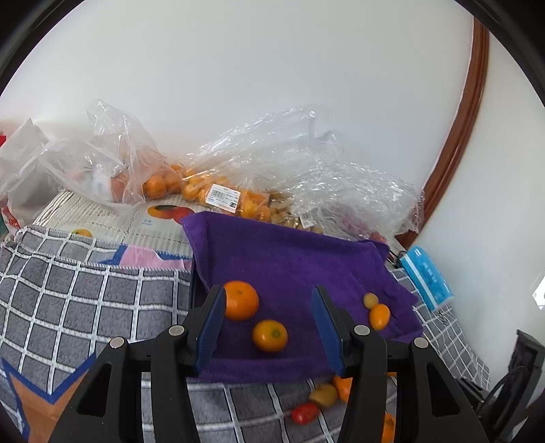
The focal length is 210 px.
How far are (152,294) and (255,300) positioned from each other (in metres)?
0.11

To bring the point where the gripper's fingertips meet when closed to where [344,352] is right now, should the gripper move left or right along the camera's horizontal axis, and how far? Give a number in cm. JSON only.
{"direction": "right", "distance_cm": 2.9}

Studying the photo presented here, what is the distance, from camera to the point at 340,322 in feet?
0.26

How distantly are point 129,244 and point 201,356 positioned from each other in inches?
8.69

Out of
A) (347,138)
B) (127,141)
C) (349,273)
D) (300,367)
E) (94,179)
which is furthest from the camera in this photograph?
(347,138)

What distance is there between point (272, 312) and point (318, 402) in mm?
114

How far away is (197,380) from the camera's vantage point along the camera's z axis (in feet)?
0.46

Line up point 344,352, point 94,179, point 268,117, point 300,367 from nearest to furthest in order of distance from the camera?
point 344,352
point 300,367
point 94,179
point 268,117

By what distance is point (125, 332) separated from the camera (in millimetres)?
143

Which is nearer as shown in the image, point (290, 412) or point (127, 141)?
point (290, 412)

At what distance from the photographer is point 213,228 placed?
27.3 centimetres

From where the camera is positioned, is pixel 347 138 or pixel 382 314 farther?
pixel 347 138

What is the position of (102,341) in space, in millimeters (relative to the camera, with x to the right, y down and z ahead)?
(-147, 93, 124)

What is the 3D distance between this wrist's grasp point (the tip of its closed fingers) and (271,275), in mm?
145

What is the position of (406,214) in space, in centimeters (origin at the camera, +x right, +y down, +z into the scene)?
(37.3, -6.1, 47.5)

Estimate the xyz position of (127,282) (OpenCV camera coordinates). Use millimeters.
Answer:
(-151, 49, 184)

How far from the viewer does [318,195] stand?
1.210ft

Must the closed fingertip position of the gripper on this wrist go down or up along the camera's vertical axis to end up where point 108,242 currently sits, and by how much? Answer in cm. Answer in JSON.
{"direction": "up", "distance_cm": 2.8}

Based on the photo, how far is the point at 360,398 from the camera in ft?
0.14

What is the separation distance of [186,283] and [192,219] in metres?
0.08

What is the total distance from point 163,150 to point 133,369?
40.8 cm

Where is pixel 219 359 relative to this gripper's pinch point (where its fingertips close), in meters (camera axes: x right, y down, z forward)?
(-0.036, 0.057, 0.004)

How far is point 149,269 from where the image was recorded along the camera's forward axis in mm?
208

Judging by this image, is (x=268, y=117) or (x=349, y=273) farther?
(x=349, y=273)

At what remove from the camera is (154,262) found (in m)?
0.22

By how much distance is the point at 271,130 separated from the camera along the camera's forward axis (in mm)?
322

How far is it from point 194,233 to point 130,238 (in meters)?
0.09
